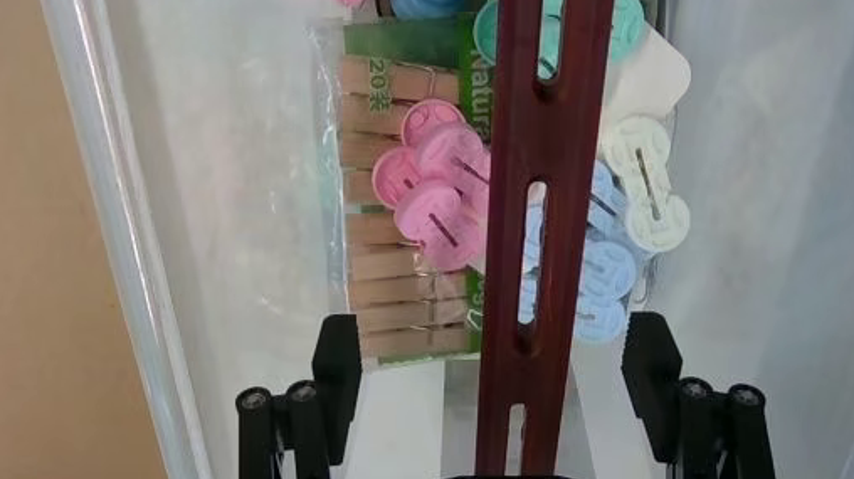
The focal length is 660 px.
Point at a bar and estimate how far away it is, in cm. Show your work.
Location: (527, 116)
Edge pixels: (492, 165), (591, 172)
Size in the image = √((591 - 492)² + (172 - 165)²) = 99 px
Actual size ≈ 1.6 cm
Distance = focal length × actual size / size in the image = 660 × 1.6 / 99 = 10.7 cm
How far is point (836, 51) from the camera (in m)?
0.243
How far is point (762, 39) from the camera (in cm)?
24.3
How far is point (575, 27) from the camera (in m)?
0.099
